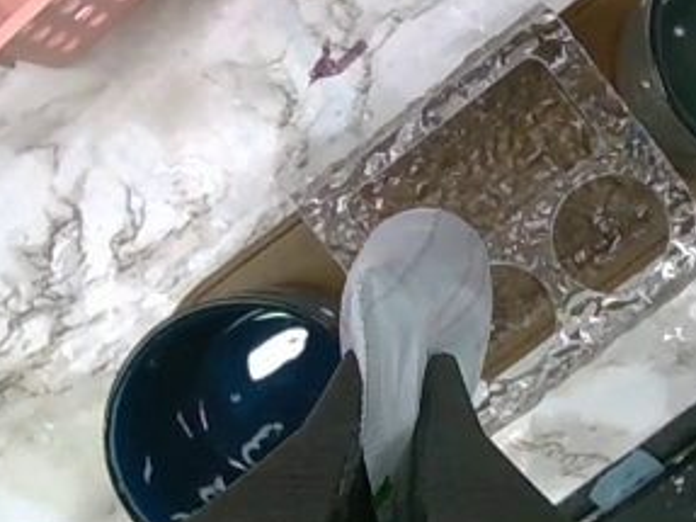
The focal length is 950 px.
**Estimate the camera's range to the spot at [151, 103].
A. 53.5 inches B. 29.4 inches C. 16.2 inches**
C

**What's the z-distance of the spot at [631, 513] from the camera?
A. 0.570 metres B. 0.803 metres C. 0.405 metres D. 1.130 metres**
C

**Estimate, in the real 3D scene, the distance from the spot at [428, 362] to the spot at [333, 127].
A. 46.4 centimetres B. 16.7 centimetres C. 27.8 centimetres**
C

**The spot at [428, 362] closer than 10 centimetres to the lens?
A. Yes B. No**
B

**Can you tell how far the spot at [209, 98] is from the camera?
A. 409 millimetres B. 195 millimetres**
A

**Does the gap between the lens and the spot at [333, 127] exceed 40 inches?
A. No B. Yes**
A

